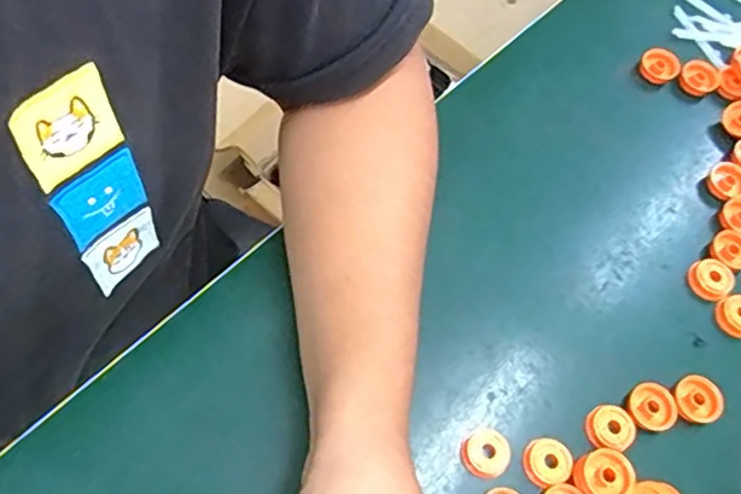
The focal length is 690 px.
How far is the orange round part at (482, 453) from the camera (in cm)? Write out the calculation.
Endpoints: (459, 453), (511, 453)
Actual size ≈ 2.8 cm
Size in the image = 511 − 459 = 52 px
Depth = focal length × actual size / size in the image = 690 × 2.8 / 52 = 37.2 cm
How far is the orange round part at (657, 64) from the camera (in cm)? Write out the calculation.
Endpoints: (637, 66), (681, 66)
Actual size ≈ 3.2 cm
Size in the image = 681 − 637 = 44 px
Depth = focal length × actual size / size in the image = 690 × 3.2 / 44 = 50.2 cm
